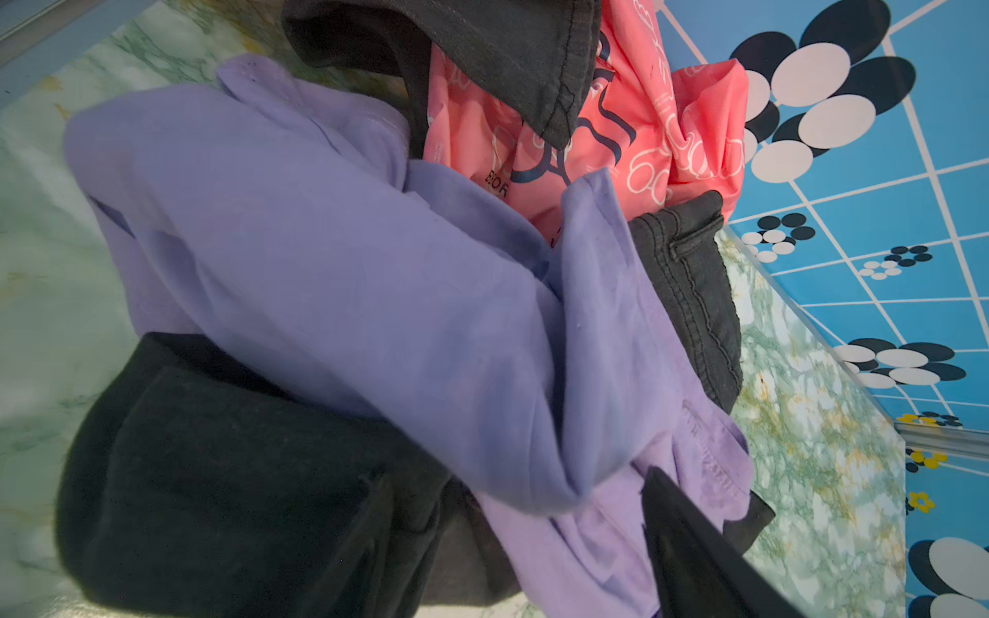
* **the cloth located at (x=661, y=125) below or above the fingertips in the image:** above
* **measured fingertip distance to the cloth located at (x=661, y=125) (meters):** 0.245
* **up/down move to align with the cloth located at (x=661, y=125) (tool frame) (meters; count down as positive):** -0.076
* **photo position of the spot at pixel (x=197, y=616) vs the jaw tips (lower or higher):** lower
